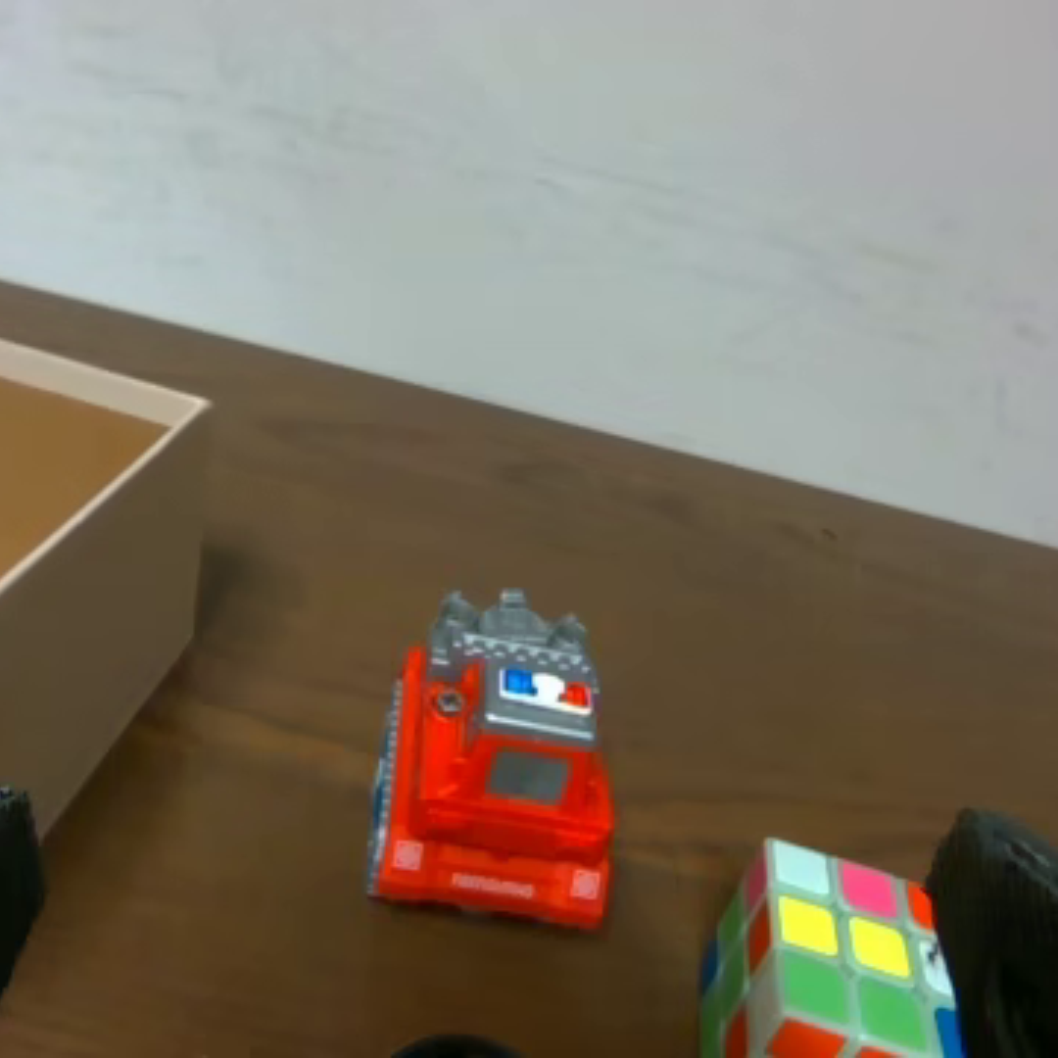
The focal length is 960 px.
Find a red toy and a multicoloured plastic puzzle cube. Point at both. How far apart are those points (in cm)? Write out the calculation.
Red toy: at (495, 818), depth ≈ 26.6 cm
Multicoloured plastic puzzle cube: at (821, 965), depth ≈ 22.7 cm
Difference in the image plane ≈ 8.1 cm
Depth difference = 26.6 − 22.7 = 3.9 cm
Straight-line distance = √(difference in the image plane² + depth difference²) = √(8.1² + 3.9²) = 9.0 cm
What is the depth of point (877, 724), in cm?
41.6
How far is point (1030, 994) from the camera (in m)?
0.081
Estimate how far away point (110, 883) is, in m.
0.270
